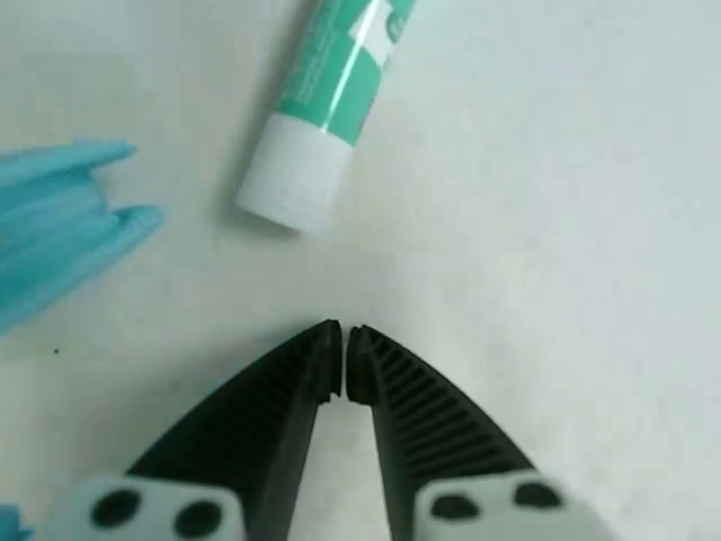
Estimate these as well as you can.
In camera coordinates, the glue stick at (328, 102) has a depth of 13.3cm.
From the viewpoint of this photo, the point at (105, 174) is 14.3cm away.
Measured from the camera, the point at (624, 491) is 13.4cm away.
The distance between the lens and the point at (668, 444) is 13.3cm.
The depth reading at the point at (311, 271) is 14.1cm.
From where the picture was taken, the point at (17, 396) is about 14.2cm away.
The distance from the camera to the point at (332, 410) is 13.9cm.
